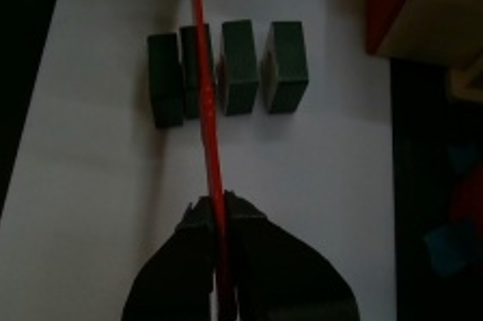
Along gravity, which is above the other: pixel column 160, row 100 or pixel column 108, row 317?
pixel column 160, row 100
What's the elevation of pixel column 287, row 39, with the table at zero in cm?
about 3.9 centimeters
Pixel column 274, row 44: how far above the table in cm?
about 3.8 centimeters
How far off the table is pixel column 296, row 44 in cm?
about 3.9 centimeters
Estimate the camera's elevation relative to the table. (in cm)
about 23.4 centimeters
